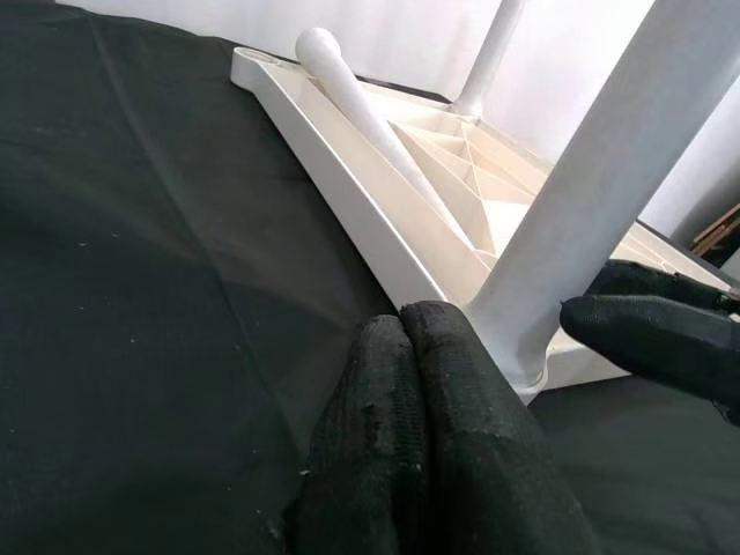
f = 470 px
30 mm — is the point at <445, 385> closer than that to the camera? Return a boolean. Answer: false
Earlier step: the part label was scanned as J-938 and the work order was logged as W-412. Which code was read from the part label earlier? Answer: The part label was scanned as J-938.
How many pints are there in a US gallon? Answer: 8 pints
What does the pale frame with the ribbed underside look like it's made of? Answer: Molded plastic
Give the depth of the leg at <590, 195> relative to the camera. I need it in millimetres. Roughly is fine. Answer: By my estimate, the leg at <590, 195> is 171 mm from the camera.
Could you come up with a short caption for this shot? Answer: Gripper beside upturned white furniture
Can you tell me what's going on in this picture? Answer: Dark gripper fingers reach toward an upturned white piece of furniture with tubular legs, resting on a black covering beside a white wall.
